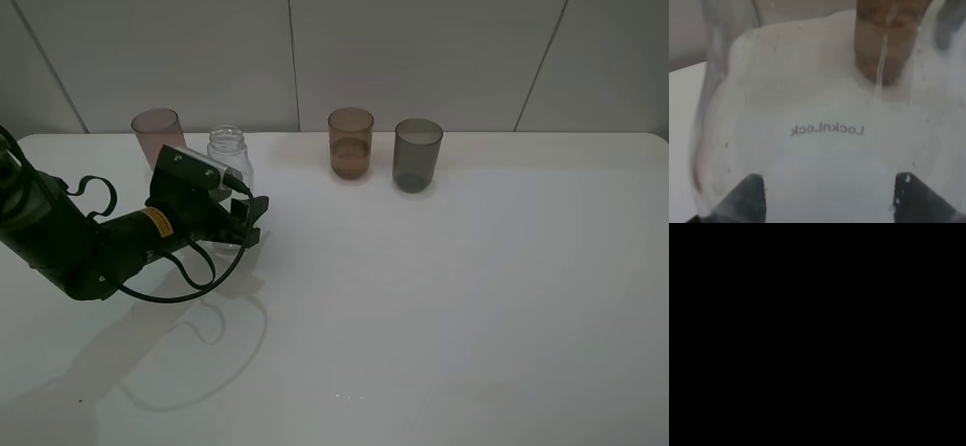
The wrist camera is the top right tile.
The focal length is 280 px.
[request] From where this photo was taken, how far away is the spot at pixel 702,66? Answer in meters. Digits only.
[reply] 0.24
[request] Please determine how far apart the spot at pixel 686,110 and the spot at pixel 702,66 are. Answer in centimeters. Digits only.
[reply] 6
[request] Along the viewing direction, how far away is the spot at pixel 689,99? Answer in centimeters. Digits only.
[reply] 20
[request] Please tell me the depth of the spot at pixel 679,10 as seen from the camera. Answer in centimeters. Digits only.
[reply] 26
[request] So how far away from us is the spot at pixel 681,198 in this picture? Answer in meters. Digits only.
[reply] 0.14
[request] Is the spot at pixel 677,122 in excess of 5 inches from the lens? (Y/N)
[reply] Y.
